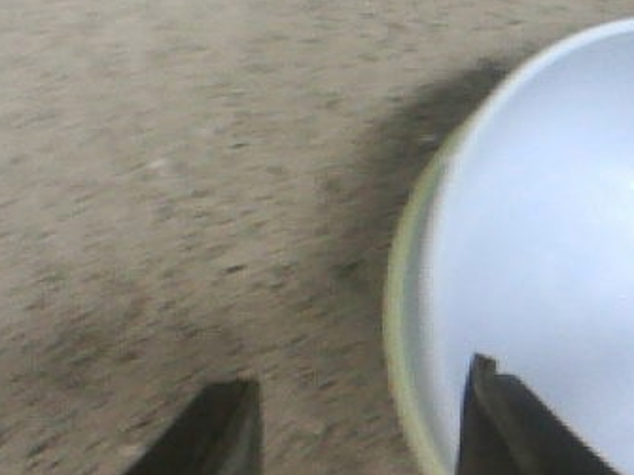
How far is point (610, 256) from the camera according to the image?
0.845 ft

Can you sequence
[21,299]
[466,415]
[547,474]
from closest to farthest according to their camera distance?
[547,474], [466,415], [21,299]

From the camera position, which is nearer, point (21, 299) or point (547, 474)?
point (547, 474)

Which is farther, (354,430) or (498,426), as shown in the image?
(354,430)

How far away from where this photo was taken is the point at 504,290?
0.248m

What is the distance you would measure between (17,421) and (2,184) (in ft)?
0.202

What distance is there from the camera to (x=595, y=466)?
0.091m

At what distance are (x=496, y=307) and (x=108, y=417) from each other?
0.344ft

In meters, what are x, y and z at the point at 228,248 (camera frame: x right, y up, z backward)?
(-0.024, -0.003, -0.253)

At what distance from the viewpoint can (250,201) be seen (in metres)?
0.256

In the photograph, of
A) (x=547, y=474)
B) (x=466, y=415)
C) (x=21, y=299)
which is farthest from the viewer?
(x=21, y=299)

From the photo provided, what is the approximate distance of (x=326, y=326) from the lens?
0.825 ft

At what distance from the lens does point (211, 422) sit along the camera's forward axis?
10.2 cm

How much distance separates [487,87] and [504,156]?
0.197 ft

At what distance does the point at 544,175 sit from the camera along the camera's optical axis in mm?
233

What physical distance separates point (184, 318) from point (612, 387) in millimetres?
117

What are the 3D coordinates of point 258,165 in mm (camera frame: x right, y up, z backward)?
(-16, 20, -258)

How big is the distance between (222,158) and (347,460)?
0.089 m

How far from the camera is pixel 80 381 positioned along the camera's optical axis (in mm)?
242

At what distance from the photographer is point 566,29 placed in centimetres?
27.6

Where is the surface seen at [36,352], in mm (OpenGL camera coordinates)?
(-71, -29, -242)

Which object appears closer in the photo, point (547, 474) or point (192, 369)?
point (547, 474)

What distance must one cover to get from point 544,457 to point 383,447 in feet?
0.515
